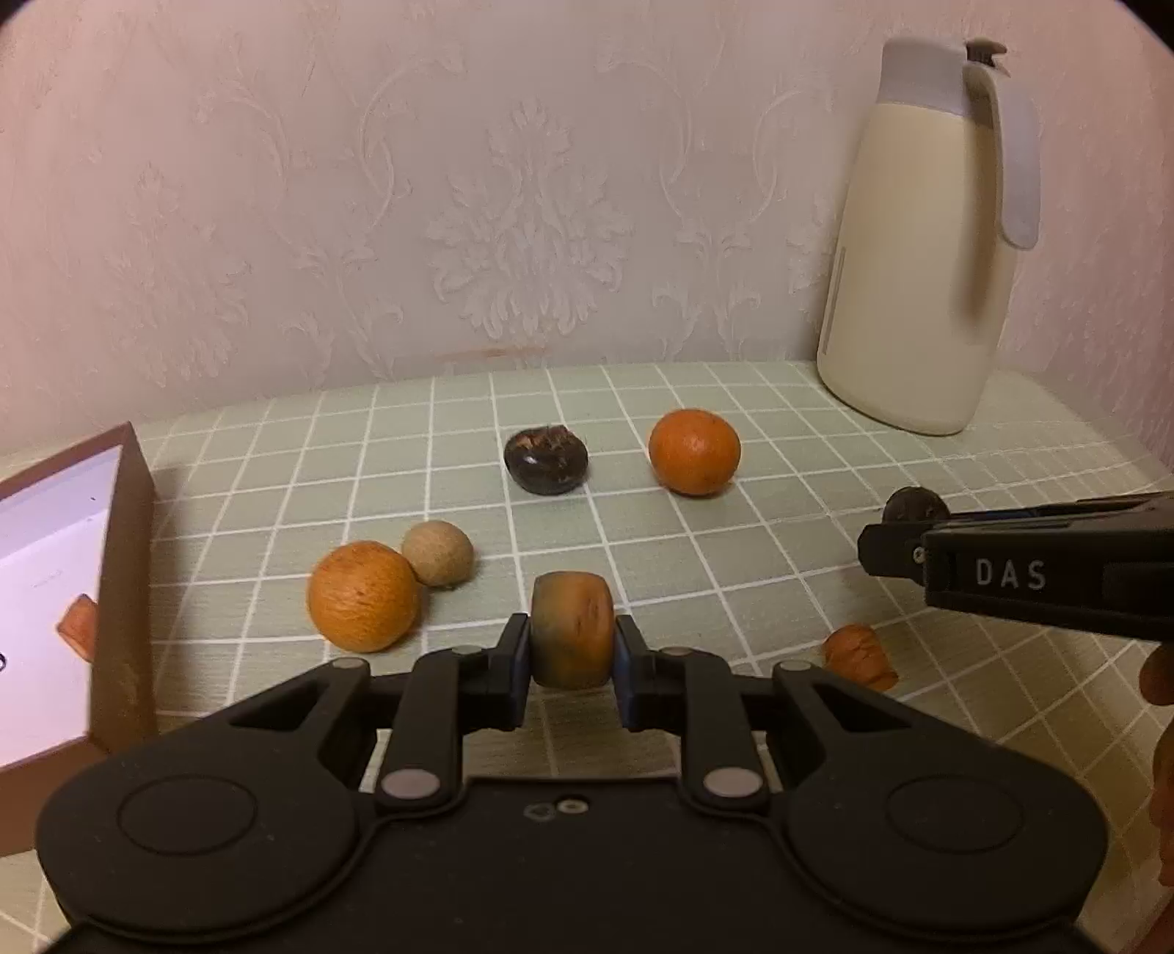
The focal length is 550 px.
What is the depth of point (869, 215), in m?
0.278
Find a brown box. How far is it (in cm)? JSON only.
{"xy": [125, 588], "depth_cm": 16.3}
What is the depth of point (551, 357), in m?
0.393
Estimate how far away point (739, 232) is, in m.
0.357
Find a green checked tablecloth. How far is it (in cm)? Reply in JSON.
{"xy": [734, 588], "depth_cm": 21.2}
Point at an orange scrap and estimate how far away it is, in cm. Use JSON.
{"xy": [861, 655], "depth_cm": 16.2}
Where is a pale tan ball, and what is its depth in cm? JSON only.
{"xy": [439, 563], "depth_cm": 19.4}
